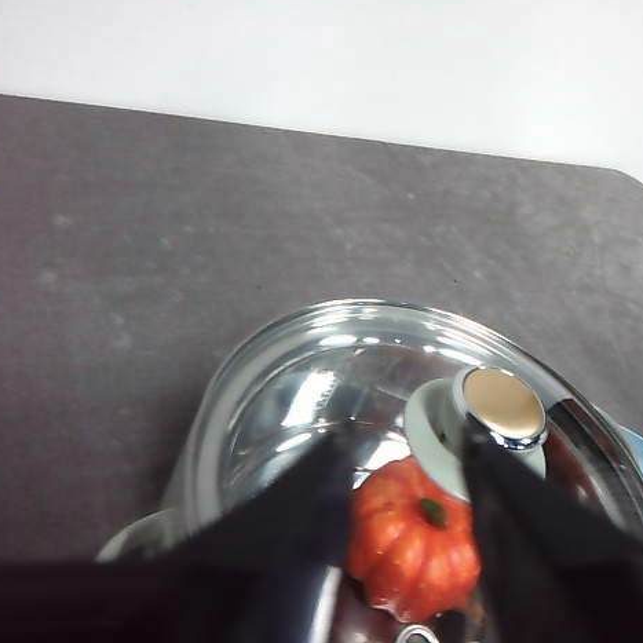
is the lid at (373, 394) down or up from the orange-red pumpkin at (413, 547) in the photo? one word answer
Up

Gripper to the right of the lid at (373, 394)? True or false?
True

